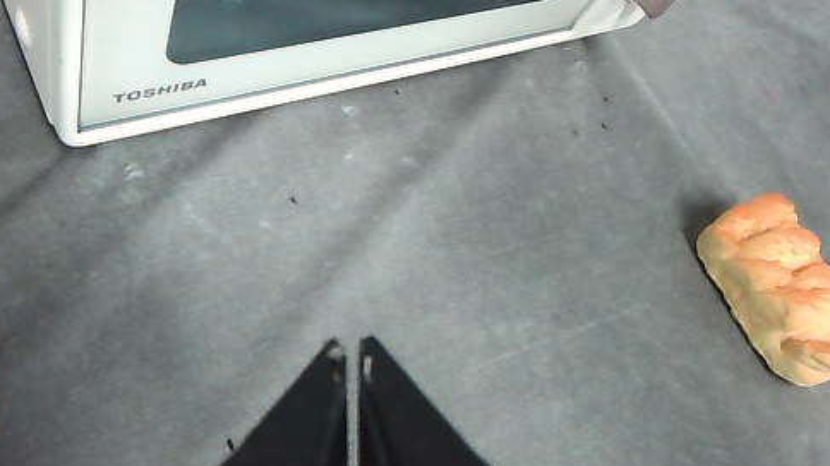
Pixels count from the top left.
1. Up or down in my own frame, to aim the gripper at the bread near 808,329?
down
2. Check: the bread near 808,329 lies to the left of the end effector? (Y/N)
N
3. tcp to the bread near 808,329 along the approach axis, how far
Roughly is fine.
23 centimeters
